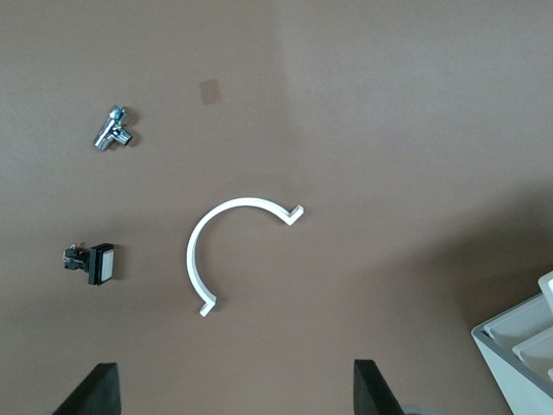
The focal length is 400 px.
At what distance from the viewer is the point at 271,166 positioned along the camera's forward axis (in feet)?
1.726

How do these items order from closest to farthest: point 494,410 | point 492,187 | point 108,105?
1. point 108,105
2. point 492,187
3. point 494,410

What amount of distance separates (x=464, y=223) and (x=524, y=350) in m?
0.173

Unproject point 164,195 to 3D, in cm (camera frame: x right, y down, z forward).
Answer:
(-15.0, -1.5, 52.4)

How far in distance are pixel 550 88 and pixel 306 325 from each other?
45.4cm

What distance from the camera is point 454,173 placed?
54.1 centimetres

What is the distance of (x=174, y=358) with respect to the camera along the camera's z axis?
55.6cm

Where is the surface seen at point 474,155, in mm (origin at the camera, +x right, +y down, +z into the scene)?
(265, -69, 539)

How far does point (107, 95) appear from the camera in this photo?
1.649ft

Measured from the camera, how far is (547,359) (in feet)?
1.597

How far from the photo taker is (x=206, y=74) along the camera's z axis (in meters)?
0.506

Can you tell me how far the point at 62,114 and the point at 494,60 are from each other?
56.2cm

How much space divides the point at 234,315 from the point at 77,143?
0.312m

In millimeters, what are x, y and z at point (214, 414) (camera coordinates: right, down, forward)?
(-92, 306, 571)

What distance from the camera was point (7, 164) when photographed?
19.98 inches

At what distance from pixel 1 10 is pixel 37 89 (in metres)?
0.100

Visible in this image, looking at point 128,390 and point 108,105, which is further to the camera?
point 128,390

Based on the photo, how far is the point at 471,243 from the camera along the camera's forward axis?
55.6cm

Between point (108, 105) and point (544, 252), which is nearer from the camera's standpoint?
point (108, 105)

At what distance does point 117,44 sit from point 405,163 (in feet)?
1.318

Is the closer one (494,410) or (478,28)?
(478,28)

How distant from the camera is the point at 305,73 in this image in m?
0.512

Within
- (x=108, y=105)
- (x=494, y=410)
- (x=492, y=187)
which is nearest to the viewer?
(x=108, y=105)
